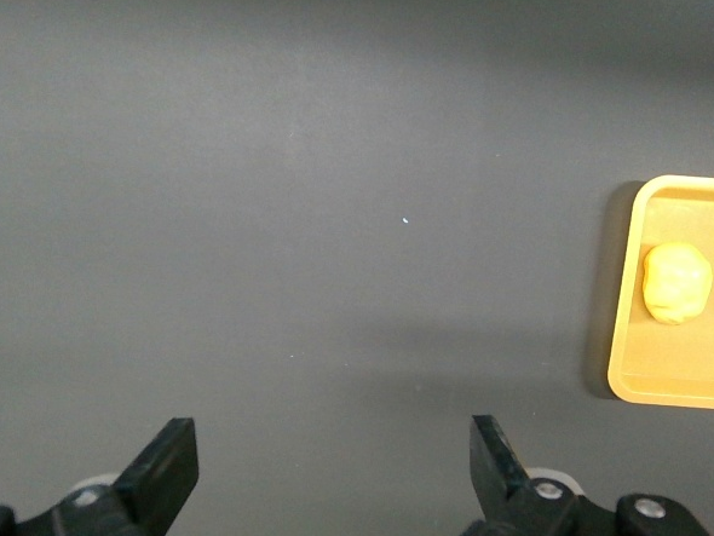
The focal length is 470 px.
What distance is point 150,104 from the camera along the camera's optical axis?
1.770ft

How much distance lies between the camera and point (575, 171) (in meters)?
0.529

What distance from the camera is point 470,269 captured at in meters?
0.549

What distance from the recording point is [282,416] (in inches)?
22.97

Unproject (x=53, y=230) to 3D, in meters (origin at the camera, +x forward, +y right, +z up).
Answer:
(0.564, -0.363, 0.045)

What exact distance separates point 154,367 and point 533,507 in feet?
1.863

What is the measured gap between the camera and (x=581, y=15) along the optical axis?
0.507 m

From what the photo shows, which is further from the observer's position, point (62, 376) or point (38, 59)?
point (62, 376)

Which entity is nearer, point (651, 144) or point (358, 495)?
point (651, 144)

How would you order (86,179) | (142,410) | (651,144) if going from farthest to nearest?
(142,410) → (86,179) → (651,144)

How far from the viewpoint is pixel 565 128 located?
0.523 metres

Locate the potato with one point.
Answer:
[675,282]

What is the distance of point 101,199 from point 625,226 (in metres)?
0.614

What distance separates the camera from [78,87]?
0.541 m

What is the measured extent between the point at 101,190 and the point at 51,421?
30.3 centimetres

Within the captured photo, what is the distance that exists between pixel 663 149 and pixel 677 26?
13.1 centimetres

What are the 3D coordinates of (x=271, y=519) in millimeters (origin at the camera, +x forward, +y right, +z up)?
(603, -110, -325)

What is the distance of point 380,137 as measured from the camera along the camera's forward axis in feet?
1.749
